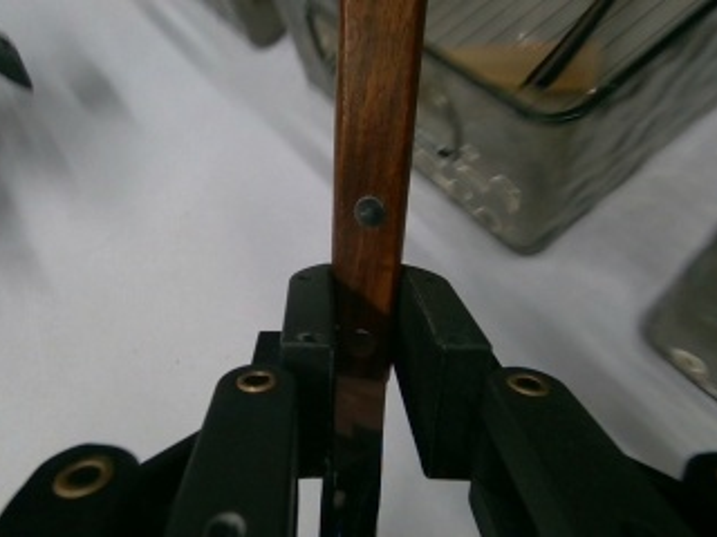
The straight-line distance between the spot at pixel (630, 271) and the brown wooden handle seen at (379, 135) is 5.4 inches.
When the spot at pixel (361, 325) and the spot at pixel (265, 155) are compared by distance to the camera, the closer is the spot at pixel (361, 325).
For the spot at pixel (507, 218) versus the brown wooden handle seen at (379, 135), closer to the camera is the brown wooden handle seen at (379, 135).
In camera coordinates, the spot at pixel (630, 271) has a depth of 7.0 inches.
The image puts the spot at pixel (547, 296) at a depth of 7.1 inches.
Relative to the camera, the spot at pixel (377, 334) sits at a depth of 3.4 inches.
